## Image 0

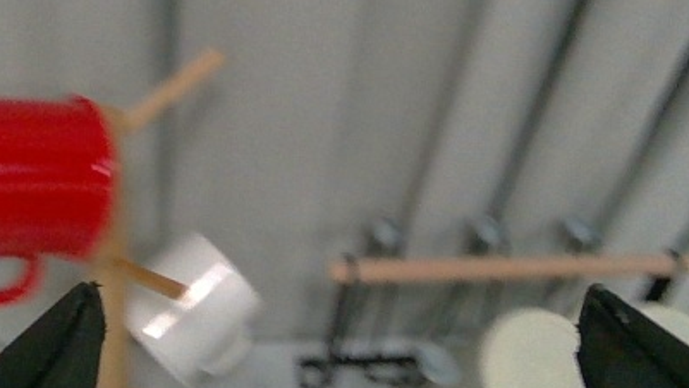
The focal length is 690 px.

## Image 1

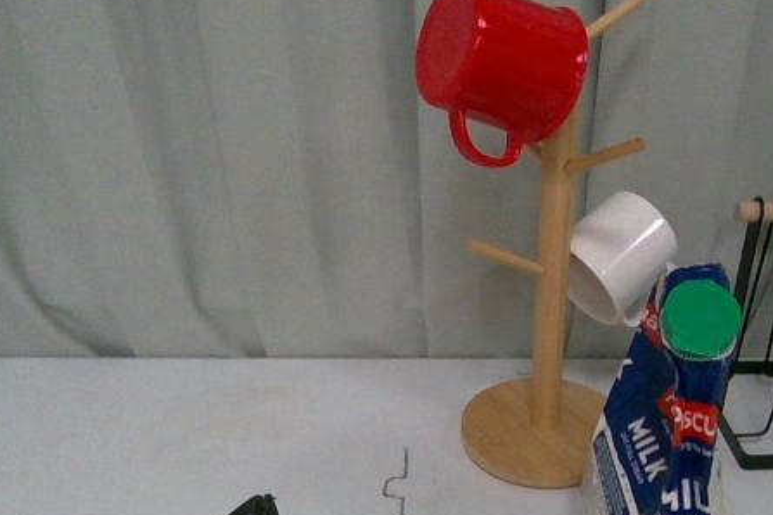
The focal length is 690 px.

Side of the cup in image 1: right.
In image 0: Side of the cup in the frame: left.
